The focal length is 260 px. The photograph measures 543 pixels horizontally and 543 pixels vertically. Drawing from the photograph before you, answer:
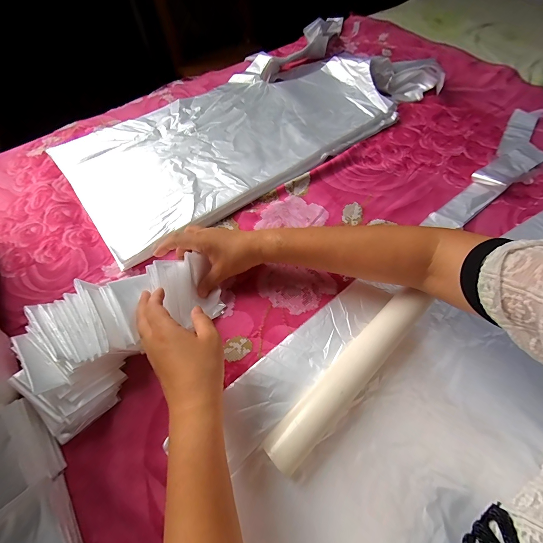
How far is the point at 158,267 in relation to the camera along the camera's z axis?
31.9 cm

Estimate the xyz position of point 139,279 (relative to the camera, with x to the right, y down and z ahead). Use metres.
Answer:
(-0.167, 0.011, 0.334)

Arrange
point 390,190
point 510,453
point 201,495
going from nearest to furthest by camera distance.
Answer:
point 201,495 < point 510,453 < point 390,190

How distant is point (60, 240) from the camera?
0.40m

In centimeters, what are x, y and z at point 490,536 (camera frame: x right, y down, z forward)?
(17.7, 21.4, 21.2)

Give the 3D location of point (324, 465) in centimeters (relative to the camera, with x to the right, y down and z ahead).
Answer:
(5.6, 20.5, 27.8)

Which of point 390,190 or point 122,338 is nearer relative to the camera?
point 122,338

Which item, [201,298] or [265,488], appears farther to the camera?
[201,298]

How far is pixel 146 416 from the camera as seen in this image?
0.980ft

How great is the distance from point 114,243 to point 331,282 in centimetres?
31.9

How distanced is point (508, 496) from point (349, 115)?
603mm

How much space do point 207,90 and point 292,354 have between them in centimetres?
60.6

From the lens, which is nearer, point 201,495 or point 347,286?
point 201,495

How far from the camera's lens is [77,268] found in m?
0.38

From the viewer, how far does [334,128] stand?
1.682ft

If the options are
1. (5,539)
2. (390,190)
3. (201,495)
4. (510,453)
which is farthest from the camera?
(390,190)

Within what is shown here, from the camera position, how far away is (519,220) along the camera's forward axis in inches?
16.94

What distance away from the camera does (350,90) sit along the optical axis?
0.56m

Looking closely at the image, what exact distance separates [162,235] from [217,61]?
110.4cm

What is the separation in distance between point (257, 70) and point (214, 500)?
73.3 cm

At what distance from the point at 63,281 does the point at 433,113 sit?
0.74 m

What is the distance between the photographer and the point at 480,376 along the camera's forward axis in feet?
1.05

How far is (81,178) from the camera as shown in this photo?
44.6 centimetres
